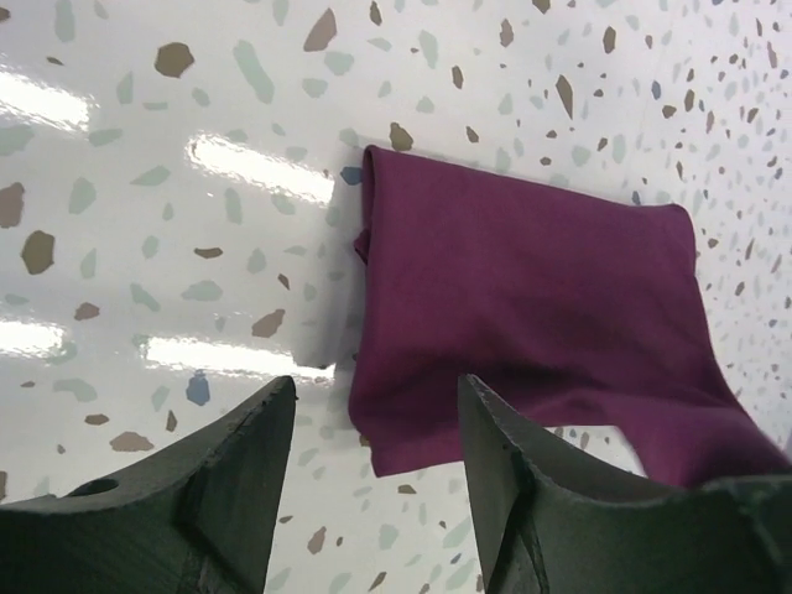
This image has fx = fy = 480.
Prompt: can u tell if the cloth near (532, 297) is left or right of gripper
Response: Right

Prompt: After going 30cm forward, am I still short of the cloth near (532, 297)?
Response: Nope

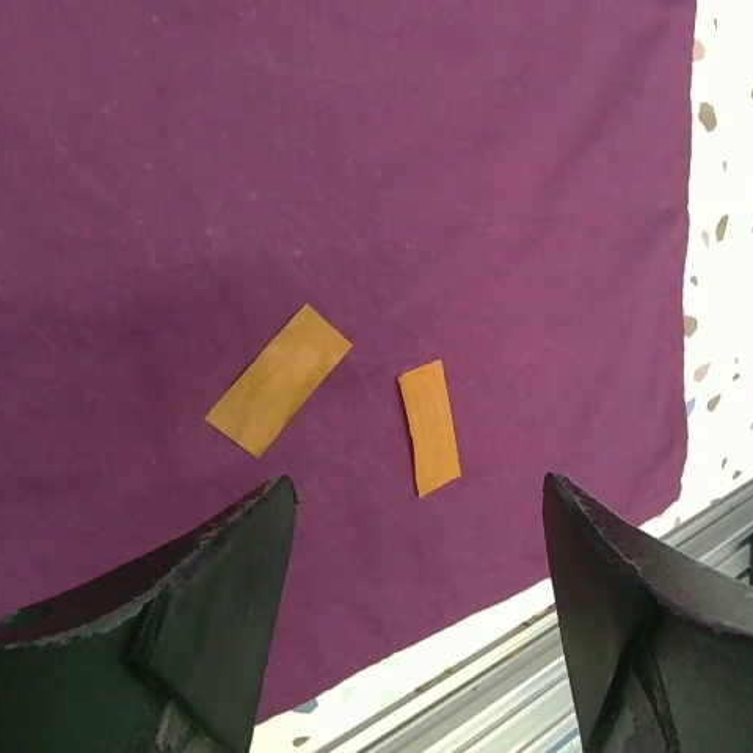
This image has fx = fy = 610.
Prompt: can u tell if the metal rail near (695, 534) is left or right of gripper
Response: Right

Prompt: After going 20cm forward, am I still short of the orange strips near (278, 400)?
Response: Nope

